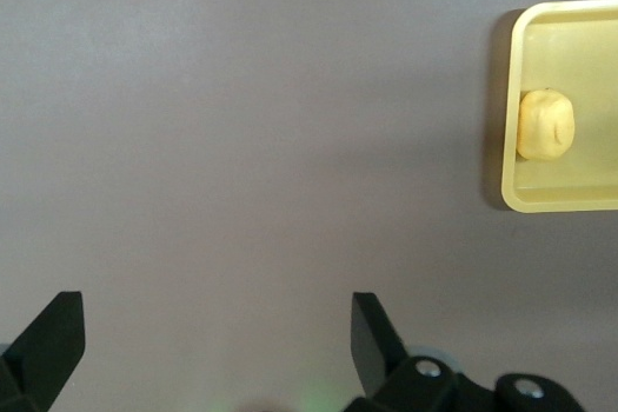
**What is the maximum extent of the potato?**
Approx. 8.8 cm

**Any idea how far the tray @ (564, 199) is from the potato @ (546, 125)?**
Approx. 11.7 cm

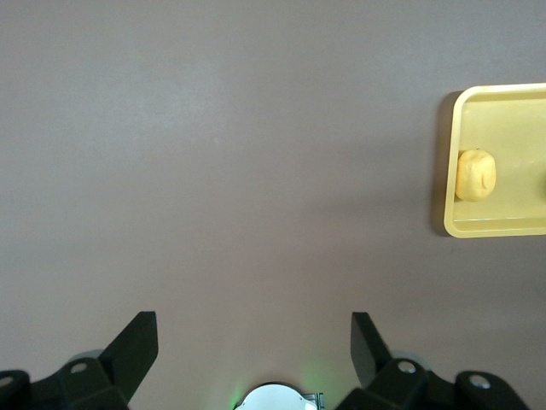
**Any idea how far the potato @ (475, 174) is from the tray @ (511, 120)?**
Approx. 12.3 cm

